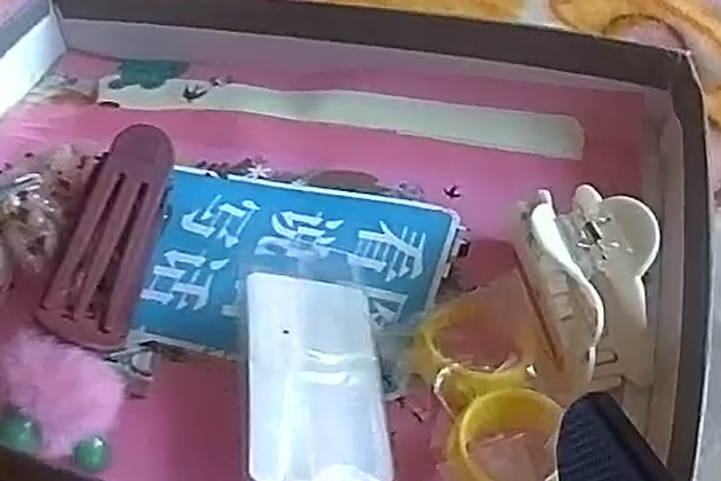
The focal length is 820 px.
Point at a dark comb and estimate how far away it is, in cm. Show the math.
Pixel: (104, 250)
Endpoints: (75, 224), (153, 248)
Size in the image = √((153 - 75)² + (248 - 224)²) = 82 px
Physical size ≈ 2.8 cm
Distance = focal length · physical size / size in the image = 820 · 2.8 / 82 = 28.0 cm
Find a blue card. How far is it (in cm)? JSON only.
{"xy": [305, 250], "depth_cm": 28.5}
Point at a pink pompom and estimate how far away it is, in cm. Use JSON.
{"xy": [58, 390], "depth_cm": 22.0}
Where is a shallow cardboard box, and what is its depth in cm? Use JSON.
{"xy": [692, 263], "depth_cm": 21.8}
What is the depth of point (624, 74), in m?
0.304
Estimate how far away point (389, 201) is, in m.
0.300
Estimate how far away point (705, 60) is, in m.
0.342
